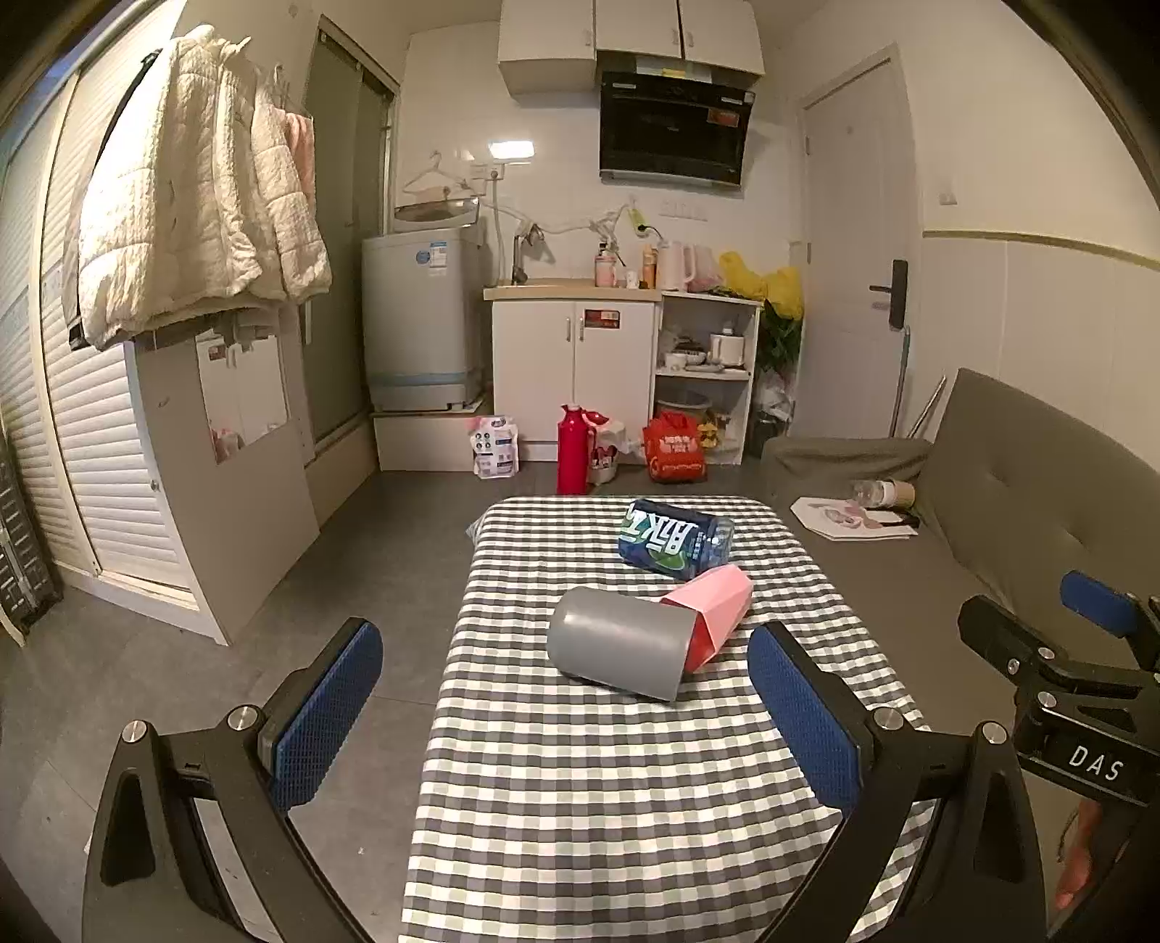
> Would the red flask need a longer hook than the pink faceted cup @ (715, 609) to pull it in to the camera?
1) yes
2) no
1)
> If the photo were flipped upside down, which of the red flask or the pink faceted cup @ (715, 609) would end up nearer the bottom edge?
1) the red flask
2) the pink faceted cup
1)
> Suppose someone insists the red flask is not farther from the camera than the blue bottle @ (673, 537). Are they wrong or right?
1) right
2) wrong
2)
